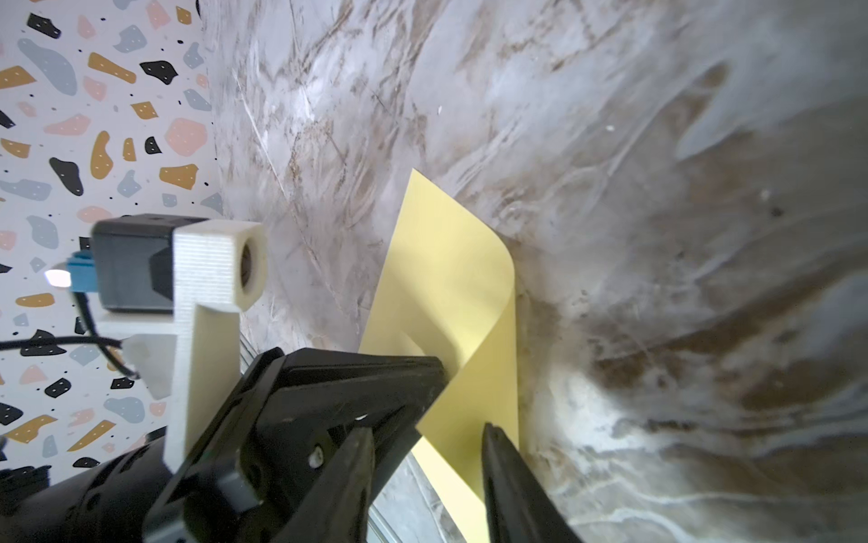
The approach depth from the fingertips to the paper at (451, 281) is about 3 inches.
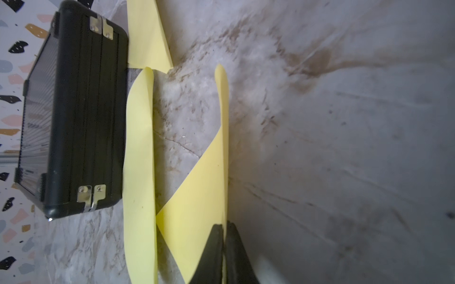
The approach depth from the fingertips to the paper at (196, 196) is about 1 inch.
